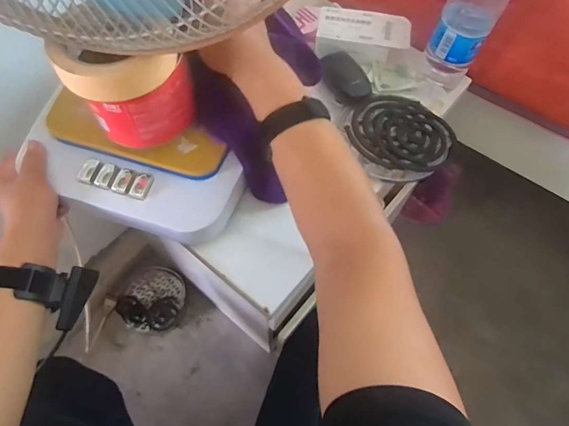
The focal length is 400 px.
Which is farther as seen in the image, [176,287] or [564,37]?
[176,287]

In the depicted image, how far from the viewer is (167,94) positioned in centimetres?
38.0

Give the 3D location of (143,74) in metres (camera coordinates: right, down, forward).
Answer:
(-0.119, -0.116, 0.339)

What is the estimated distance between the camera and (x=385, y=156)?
511mm

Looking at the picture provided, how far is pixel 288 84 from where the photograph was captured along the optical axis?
1.240 ft

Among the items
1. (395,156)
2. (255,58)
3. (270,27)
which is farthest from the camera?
(395,156)

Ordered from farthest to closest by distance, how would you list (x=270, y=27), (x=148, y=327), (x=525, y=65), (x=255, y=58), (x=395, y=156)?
(x=148, y=327), (x=525, y=65), (x=395, y=156), (x=270, y=27), (x=255, y=58)

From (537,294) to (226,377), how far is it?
639mm

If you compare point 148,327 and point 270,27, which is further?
point 148,327

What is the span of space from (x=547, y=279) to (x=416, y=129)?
442mm

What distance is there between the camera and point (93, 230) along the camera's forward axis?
857mm

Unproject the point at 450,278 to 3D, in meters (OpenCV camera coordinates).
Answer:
(0.370, 0.146, 0.895)

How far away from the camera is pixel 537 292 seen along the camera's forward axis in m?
0.748

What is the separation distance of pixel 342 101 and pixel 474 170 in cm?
54.4

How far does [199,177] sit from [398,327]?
26.6 cm

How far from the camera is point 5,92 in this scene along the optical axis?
0.619 meters

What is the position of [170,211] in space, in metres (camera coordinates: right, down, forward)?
(-0.124, -0.001, 0.434)

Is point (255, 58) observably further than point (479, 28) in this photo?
No

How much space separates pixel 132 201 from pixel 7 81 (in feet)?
1.208

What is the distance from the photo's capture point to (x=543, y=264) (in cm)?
74.9

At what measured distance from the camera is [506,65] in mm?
579

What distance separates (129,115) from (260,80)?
12.6 centimetres

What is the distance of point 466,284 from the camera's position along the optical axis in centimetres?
87.0
